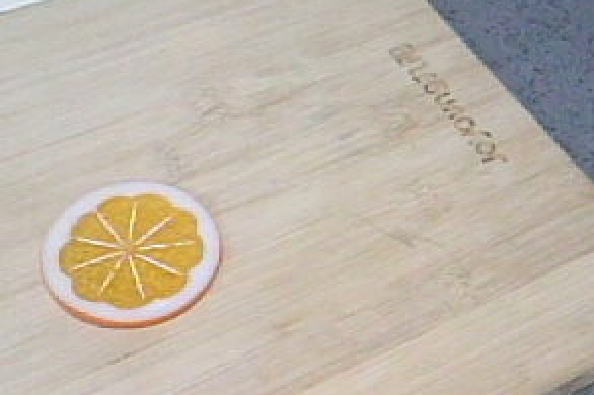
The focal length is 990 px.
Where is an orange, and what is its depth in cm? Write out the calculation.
Location: (134, 252)
Opposite edges: (43, 254), (219, 254)
Size in the image = 219 - 43 = 176 px
Real size ~ 5.7 cm
Distance = focal length * real size / size in the image = 990 * 5.7 / 176 = 32.1 cm
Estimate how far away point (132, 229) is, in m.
0.33
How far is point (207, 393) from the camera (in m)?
0.30
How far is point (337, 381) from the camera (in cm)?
30.7
